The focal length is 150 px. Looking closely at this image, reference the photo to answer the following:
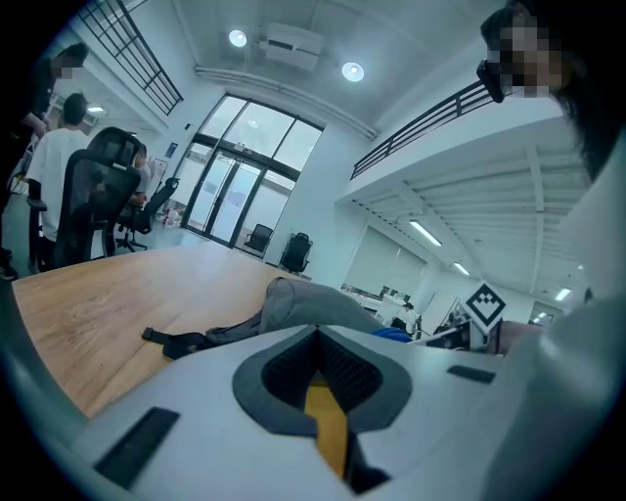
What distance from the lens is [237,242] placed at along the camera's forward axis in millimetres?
3819

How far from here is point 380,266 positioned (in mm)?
4608

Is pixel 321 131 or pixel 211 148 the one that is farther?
pixel 321 131

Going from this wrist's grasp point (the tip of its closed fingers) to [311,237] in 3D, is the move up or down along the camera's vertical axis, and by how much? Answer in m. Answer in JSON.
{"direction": "up", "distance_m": 0.436}

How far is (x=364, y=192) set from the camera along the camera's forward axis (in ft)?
9.27

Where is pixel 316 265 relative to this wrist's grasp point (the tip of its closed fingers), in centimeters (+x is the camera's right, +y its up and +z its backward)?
(3.2, -34.2, -396.2)

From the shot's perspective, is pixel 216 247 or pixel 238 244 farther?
pixel 238 244

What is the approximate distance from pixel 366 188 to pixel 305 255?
203.5 cm

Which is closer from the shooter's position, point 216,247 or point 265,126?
point 216,247

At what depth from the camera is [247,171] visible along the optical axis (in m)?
3.67

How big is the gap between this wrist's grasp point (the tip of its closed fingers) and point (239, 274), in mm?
623

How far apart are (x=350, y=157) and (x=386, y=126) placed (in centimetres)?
139.7

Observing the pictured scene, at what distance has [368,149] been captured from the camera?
13.089ft

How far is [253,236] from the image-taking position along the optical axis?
368.3 centimetres

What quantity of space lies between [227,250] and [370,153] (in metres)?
3.95

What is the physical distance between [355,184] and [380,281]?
3.28 m

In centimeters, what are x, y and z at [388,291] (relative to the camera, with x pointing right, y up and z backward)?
(261.6, -140.9, -483.9)

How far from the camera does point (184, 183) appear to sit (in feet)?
10.55

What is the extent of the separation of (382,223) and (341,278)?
216.5 centimetres

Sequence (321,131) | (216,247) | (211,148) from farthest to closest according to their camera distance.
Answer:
(321,131) → (211,148) → (216,247)

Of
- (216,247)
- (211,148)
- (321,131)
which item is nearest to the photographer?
(216,247)

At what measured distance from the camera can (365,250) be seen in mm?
4409

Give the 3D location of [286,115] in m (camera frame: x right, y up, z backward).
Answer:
(-0.908, 4.272, -3.646)

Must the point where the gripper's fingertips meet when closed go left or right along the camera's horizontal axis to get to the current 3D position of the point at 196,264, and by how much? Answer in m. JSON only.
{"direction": "left", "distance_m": 0.479}

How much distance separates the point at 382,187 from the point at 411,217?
1399 mm

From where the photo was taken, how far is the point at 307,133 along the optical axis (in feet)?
12.64

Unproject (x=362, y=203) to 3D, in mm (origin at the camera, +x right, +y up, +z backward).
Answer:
(1320, 1351, -3906)
